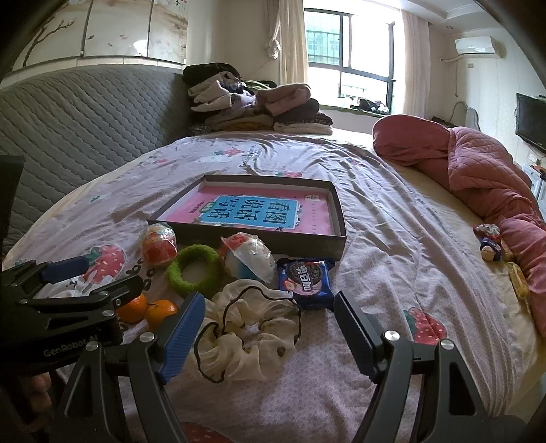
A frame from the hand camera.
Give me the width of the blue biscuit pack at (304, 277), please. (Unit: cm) 5.1 cm
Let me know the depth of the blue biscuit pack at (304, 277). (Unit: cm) 21.4 cm
